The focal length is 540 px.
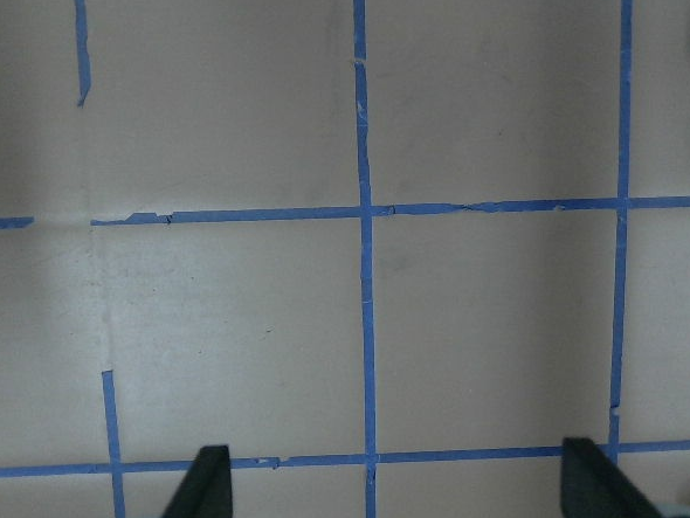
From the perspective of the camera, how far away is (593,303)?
0.514 metres

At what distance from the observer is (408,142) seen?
0.493 metres

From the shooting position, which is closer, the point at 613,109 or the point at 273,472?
the point at 613,109

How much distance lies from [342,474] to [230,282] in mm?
217

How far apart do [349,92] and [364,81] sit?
1.7 centimetres

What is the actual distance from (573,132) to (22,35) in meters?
0.499

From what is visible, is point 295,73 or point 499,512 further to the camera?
point 499,512

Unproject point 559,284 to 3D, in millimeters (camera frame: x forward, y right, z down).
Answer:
(511, 203, 24)

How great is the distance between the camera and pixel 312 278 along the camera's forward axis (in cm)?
50.9

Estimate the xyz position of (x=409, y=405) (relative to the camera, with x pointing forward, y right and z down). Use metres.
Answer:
(0.526, 0.063, 0.141)

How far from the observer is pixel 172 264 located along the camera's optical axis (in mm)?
506

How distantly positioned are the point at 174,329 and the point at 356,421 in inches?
7.65

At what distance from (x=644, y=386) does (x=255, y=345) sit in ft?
1.243

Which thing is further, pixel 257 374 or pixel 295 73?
pixel 257 374

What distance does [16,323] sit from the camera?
0.512 metres

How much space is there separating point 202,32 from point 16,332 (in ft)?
1.073

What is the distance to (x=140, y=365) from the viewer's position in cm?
51.8

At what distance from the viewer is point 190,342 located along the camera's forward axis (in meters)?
0.516

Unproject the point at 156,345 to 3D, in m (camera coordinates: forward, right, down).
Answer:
(0.516, -0.178, 0.082)

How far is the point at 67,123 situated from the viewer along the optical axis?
1.606 feet

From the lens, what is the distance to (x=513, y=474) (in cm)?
53.5
